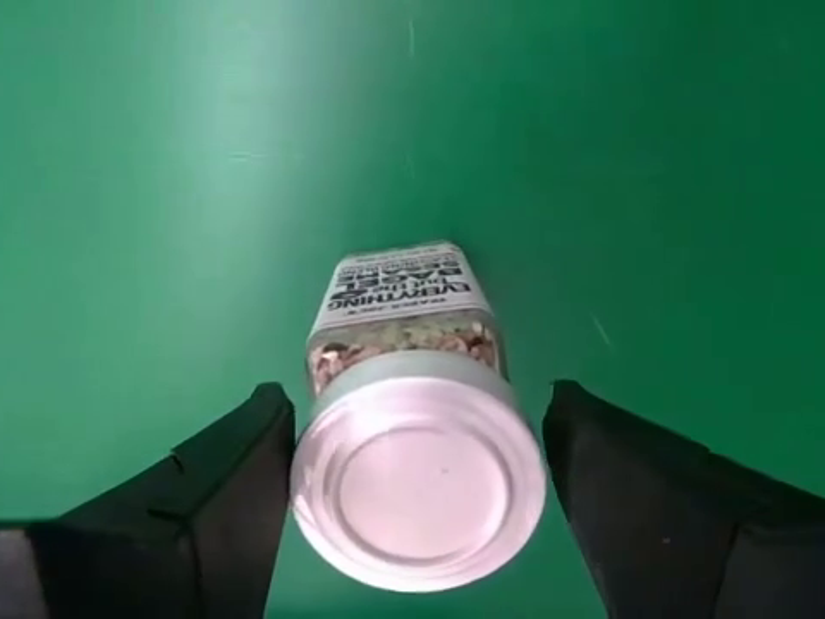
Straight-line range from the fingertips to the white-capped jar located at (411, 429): 2.0 centimeters.
